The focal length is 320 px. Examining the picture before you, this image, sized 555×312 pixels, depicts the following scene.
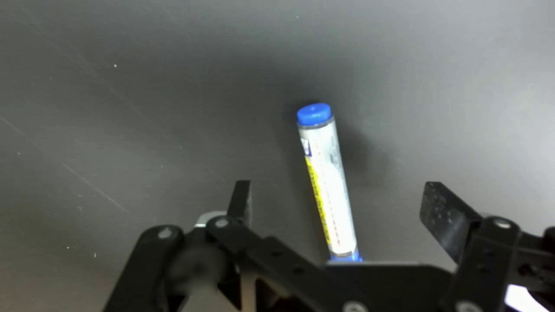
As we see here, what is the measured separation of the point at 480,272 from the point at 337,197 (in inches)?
3.66

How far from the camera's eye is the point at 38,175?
19.2 cm

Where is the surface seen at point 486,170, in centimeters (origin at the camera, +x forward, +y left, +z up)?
(18.7, -12.2, -0.8)

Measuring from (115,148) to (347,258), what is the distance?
0.152 m

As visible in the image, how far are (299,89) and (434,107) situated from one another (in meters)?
0.073

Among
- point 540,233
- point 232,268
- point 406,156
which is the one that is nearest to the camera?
point 232,268

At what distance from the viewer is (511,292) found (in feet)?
0.744

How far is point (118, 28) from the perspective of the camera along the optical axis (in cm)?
15.5

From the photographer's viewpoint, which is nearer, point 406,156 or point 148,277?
point 148,277

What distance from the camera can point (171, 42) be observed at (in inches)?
6.22

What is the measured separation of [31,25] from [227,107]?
3.99 inches

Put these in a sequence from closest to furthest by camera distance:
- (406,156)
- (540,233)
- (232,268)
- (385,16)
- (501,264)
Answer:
1. (501,264)
2. (232,268)
3. (385,16)
4. (406,156)
5. (540,233)

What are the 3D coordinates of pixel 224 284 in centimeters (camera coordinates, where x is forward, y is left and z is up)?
(11.5, 2.0, -4.6)

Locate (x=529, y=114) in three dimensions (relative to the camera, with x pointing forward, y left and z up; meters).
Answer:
(0.172, -0.135, 0.023)

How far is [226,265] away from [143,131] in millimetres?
101

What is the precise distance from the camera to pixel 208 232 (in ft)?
0.365

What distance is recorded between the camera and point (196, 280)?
0.377ft

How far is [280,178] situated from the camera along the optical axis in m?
0.191

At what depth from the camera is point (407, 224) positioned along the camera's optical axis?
0.205 metres

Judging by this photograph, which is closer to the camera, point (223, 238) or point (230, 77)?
point (223, 238)

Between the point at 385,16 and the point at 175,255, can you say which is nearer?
the point at 175,255

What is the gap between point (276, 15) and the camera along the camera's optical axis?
0.152 m

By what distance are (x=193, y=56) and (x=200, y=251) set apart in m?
0.099
